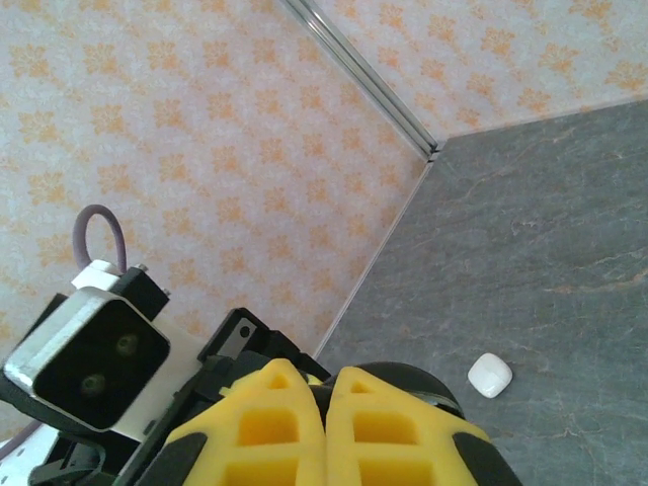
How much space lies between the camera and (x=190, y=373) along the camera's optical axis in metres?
0.20

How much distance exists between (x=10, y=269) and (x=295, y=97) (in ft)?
1.85

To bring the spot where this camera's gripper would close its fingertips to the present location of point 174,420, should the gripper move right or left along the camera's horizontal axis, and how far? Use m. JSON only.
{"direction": "left", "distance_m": 0.067}

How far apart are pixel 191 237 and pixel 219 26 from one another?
1.261ft

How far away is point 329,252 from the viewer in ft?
2.81

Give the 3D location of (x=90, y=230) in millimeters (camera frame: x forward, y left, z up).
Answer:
(638, 386, 15)

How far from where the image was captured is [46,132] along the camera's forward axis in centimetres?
60.0

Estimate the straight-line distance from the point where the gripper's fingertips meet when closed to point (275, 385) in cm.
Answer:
1.7

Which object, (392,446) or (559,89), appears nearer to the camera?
(392,446)

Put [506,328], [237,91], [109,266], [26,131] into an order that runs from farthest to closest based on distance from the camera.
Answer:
[237,91]
[26,131]
[506,328]
[109,266]

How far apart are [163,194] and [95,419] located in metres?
0.59

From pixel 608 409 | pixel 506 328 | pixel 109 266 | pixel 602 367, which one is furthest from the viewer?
pixel 506 328

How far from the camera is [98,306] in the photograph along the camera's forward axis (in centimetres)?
14.6

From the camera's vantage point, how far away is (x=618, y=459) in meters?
0.34

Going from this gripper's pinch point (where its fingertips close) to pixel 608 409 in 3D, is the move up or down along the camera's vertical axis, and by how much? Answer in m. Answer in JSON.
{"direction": "down", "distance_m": 0.125}

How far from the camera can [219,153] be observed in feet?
2.39

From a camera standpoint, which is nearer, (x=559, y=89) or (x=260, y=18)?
(x=559, y=89)

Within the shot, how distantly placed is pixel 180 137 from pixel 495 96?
0.57 m

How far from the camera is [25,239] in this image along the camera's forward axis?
598 millimetres

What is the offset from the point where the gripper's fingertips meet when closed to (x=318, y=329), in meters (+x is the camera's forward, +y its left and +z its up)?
(0.761, 0.021, -0.159)

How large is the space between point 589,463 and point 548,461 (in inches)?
1.41

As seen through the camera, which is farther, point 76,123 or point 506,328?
point 76,123

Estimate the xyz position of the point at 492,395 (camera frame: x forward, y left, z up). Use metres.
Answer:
(0.450, -0.188, -0.178)

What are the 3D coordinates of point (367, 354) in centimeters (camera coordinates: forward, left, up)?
(66.0, -6.5, -19.2)

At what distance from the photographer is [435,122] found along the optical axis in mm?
872

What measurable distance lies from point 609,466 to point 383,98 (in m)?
0.73

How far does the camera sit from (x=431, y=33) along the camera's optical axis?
67.6cm
